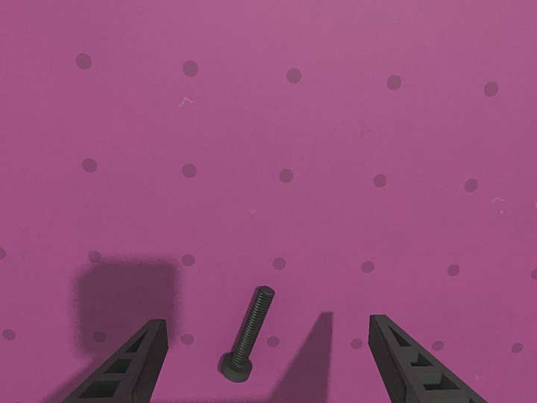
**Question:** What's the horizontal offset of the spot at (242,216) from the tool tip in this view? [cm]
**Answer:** 1.2cm to the left

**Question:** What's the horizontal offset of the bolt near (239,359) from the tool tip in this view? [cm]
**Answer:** 1.4cm to the left

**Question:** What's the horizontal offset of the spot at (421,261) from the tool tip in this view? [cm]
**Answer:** 7.7cm to the right

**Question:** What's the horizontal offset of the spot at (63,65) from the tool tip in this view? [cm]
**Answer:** 8.4cm to the left

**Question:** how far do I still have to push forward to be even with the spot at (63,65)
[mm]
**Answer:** 40mm

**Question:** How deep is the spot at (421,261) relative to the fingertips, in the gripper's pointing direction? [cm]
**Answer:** 4.5cm

